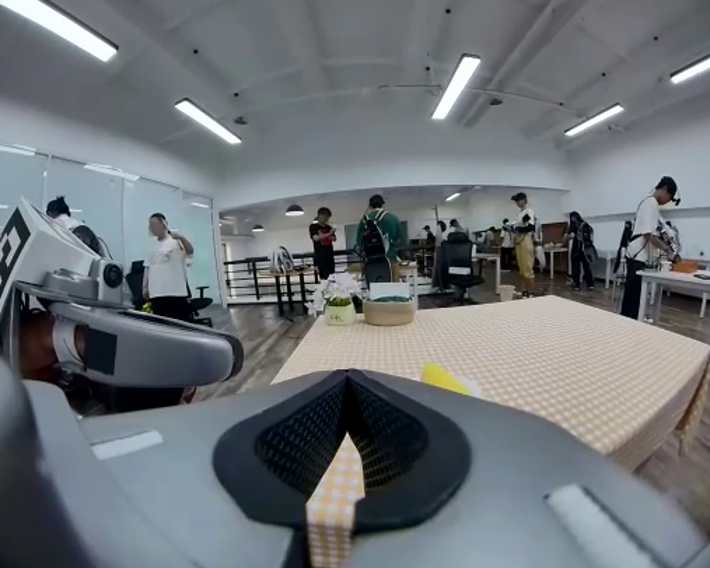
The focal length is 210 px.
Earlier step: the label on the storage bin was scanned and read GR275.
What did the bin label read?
GR275

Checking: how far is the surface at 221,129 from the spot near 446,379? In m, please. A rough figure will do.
3.4 metres

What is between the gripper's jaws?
a piece of cloth

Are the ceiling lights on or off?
on

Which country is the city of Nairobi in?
Kenya

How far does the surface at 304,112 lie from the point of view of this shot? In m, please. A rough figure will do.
3.0 metres

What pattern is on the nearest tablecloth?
checked (gingham)

